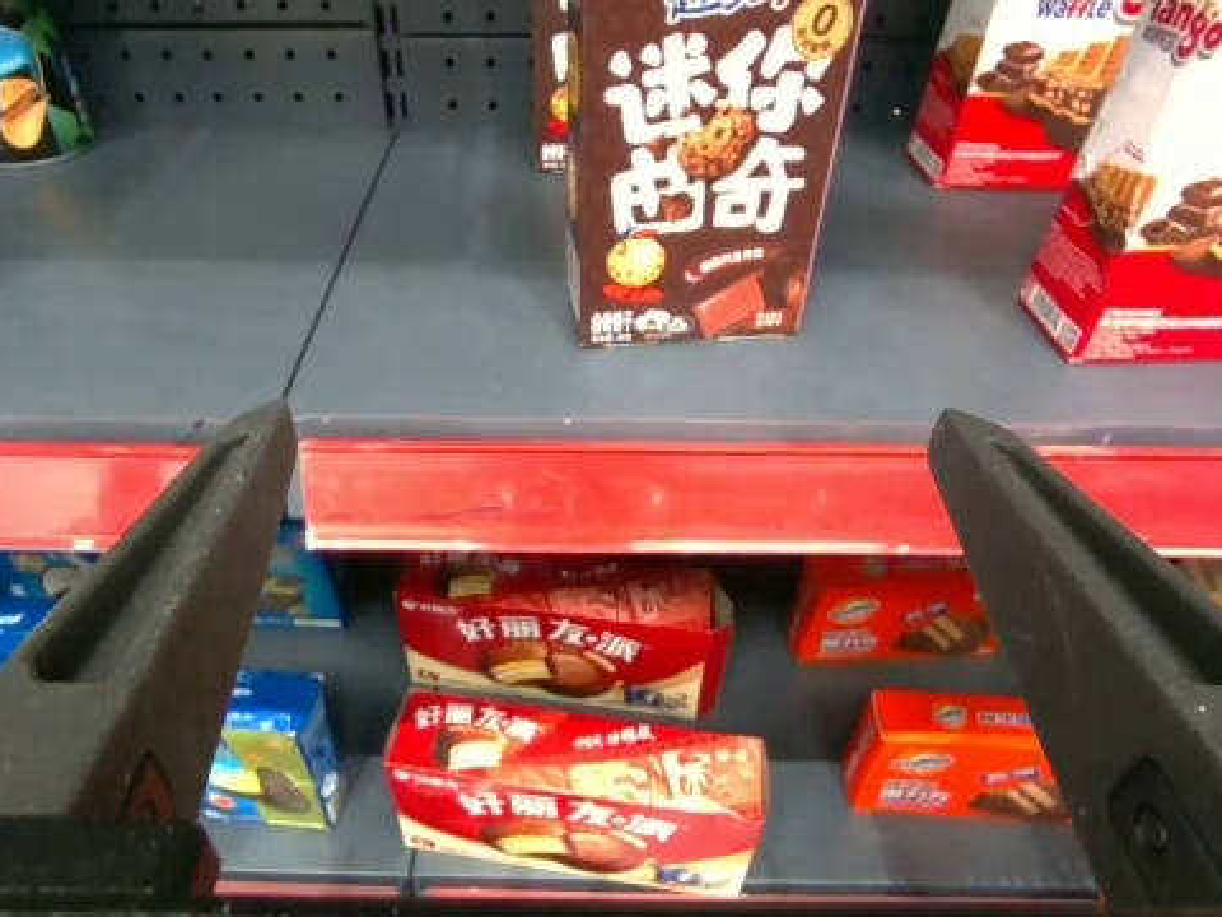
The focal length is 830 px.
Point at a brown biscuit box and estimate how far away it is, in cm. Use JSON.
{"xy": [706, 80], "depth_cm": 26.2}
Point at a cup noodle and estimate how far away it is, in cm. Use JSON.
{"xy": [1210, 243], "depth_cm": 28.5}
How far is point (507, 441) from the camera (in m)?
0.285
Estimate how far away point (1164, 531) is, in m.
0.286
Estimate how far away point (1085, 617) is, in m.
0.086
